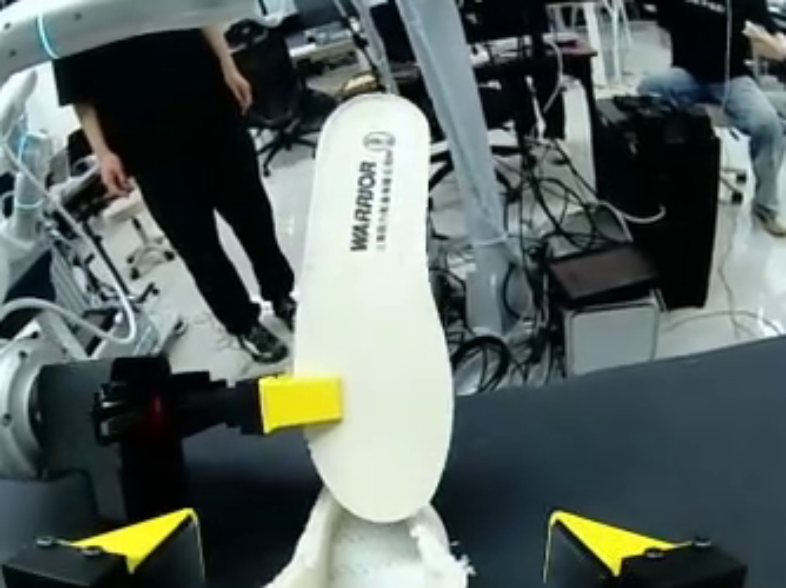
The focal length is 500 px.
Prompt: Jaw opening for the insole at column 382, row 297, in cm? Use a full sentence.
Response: Width-wise, the insole at column 382, row 297 comes in at 7.0 centimetres.

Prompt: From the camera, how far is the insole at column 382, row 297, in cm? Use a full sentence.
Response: The insole at column 382, row 297 has a depth from the camera of 24.8 centimetres.

